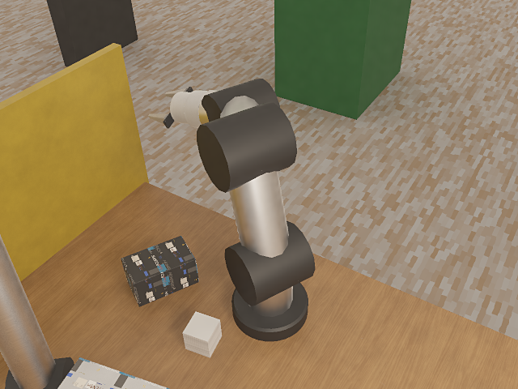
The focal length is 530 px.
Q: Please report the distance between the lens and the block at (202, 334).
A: It's about 0.868 m away.
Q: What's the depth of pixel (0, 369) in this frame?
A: Roughly 0.879 m.
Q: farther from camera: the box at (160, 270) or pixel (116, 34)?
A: Pixel (116, 34) is further.
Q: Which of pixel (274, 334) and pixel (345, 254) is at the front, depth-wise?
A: Pixel (274, 334), I think.
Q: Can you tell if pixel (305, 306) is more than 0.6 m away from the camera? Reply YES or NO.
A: YES
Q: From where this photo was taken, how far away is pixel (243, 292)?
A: It's about 0.870 m away.
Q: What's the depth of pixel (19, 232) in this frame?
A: Maybe 0.983 m.
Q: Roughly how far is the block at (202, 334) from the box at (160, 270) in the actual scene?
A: Around 0.152 m, point to point.
